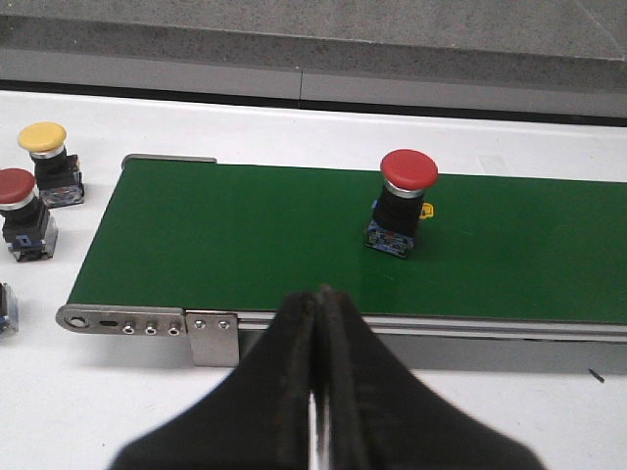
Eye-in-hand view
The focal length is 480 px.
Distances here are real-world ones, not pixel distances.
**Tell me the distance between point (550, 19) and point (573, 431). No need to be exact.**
approximately 51 centimeters

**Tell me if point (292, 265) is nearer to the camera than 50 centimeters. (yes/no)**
yes

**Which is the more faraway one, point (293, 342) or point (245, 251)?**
point (245, 251)

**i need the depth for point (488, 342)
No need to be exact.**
approximately 39 centimeters

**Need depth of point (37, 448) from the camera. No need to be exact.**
approximately 31 centimeters

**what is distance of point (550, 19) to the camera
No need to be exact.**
approximately 63 centimeters

